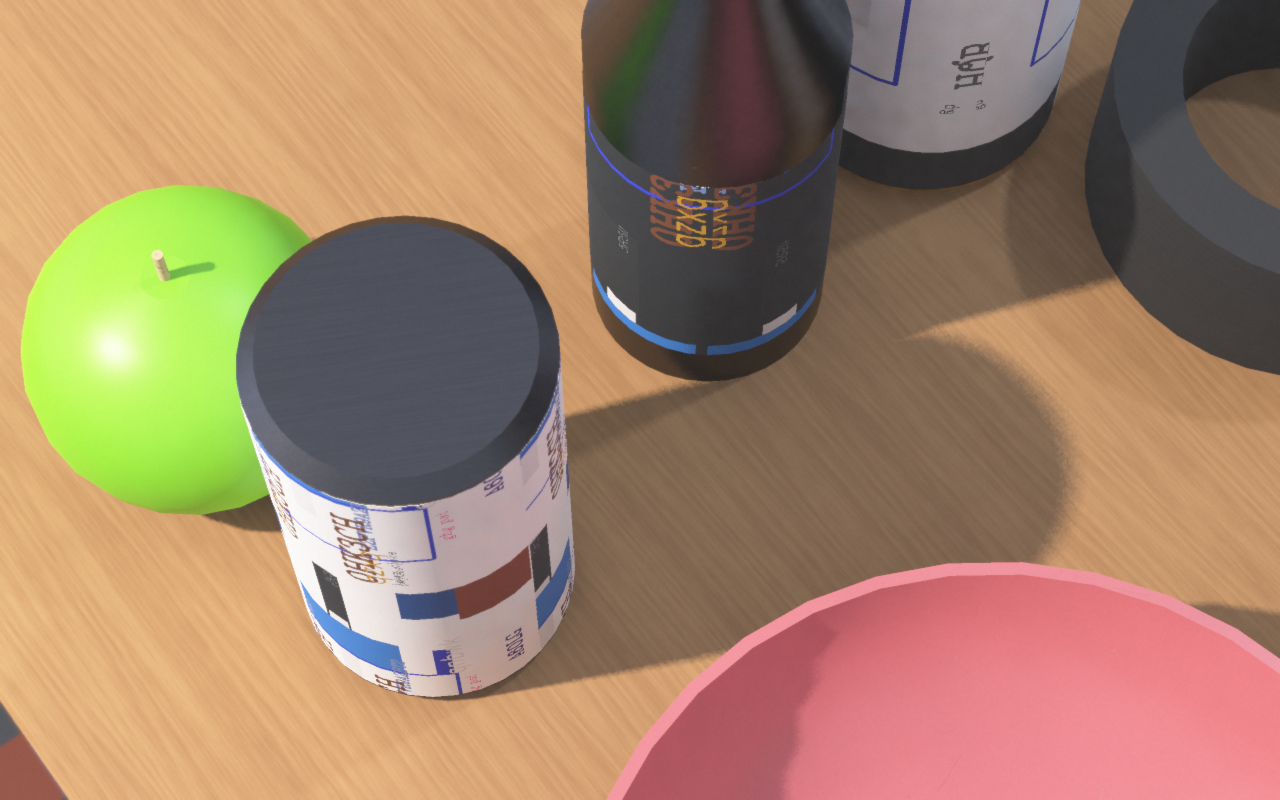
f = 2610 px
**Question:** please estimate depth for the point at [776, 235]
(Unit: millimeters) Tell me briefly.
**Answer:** It's 599 mm away.

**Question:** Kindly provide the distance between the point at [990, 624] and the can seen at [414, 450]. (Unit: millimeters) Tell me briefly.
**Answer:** The distance is about 152 mm.

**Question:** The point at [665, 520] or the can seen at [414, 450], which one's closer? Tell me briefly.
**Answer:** The can seen at [414, 450] is nearer.

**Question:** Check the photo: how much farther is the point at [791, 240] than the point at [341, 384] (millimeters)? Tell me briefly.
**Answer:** Depth difference is 83 mm.

